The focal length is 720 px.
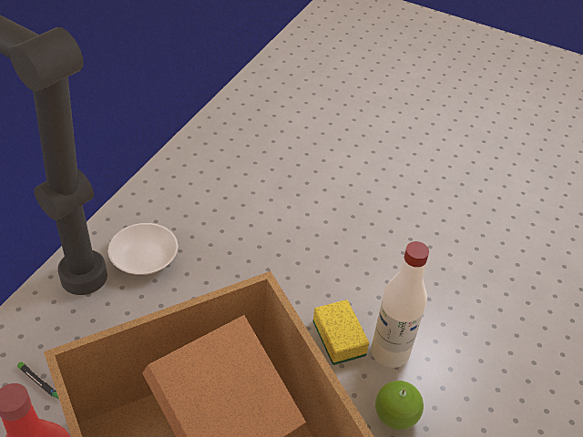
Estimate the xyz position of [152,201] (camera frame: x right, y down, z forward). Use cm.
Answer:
(-24.6, -3.0, 129.2)

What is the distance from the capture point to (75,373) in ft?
2.98

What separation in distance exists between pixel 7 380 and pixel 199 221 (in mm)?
402

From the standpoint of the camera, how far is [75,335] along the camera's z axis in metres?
1.09

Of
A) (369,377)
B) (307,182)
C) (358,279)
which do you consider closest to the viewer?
(369,377)

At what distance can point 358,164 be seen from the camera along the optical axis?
1393 millimetres

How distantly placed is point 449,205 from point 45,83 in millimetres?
769

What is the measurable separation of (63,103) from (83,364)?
32.1 centimetres

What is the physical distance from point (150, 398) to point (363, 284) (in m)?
0.38

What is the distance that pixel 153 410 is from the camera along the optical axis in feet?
3.30

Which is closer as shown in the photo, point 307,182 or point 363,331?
point 363,331

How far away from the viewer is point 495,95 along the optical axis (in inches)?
62.10

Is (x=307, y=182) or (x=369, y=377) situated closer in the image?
(x=369, y=377)

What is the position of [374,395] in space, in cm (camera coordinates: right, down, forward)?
(12.0, 25.6, 104.3)

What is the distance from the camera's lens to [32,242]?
7.735 feet

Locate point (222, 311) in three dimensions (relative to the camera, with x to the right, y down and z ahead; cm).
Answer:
(-9.1, 12.4, 96.8)

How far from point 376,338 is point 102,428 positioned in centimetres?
40.2

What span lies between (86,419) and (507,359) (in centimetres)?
62.1

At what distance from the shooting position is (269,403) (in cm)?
85.3

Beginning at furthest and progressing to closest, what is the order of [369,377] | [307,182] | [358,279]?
[307,182]
[358,279]
[369,377]

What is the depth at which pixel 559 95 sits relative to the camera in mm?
1591

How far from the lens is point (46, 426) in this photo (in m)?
0.74
